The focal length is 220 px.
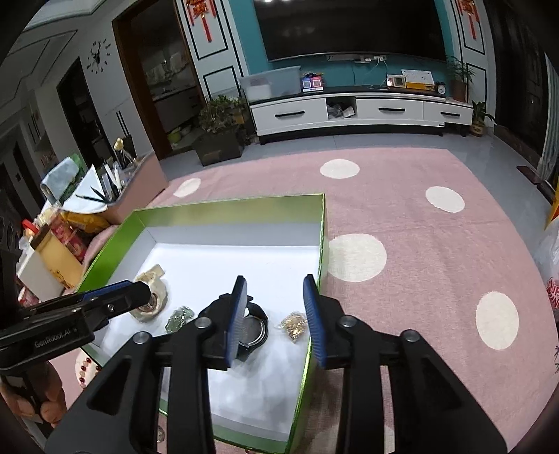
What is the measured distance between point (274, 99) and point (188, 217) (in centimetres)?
155.9

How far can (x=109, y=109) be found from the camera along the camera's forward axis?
1826 mm

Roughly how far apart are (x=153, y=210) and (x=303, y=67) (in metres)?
1.880

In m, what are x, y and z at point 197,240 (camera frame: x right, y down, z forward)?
(-0.110, 0.018, 0.284)

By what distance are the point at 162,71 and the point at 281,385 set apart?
14.793 feet

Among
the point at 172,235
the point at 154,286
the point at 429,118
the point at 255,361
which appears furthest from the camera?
the point at 429,118

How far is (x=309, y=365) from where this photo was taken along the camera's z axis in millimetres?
95

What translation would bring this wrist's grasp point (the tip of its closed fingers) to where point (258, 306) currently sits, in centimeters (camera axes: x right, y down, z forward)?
(-1.7, 3.1, 4.5)

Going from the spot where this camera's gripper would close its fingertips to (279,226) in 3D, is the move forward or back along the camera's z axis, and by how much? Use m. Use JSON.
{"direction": "forward", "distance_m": 0.106}

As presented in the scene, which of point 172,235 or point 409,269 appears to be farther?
point 172,235

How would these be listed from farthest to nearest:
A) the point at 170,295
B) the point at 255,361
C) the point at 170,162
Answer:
the point at 170,162 → the point at 170,295 → the point at 255,361

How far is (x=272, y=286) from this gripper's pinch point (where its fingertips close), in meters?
0.093

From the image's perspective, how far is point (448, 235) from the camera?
0.680 ft

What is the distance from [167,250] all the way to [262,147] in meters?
1.598

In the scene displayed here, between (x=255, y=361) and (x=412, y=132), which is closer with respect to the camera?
(x=255, y=361)

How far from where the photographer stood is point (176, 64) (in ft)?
9.026

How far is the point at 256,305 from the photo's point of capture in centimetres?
17.4

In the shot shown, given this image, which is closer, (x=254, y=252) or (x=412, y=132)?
(x=254, y=252)

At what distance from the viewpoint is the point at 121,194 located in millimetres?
365

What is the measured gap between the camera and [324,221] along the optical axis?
172 millimetres

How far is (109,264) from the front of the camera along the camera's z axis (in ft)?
0.738

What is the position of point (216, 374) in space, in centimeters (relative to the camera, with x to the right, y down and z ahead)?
(-5.5, 13.5, 15.6)

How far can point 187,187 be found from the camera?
1.470 feet

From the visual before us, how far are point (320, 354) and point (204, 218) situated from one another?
0.719 feet

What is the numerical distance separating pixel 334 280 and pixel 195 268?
0.561 feet

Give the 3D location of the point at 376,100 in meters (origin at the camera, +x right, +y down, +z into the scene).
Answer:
(0.773, -0.978, 1.330)

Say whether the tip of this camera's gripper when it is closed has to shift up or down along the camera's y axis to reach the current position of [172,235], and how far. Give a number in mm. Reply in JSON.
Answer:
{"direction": "up", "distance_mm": 23}
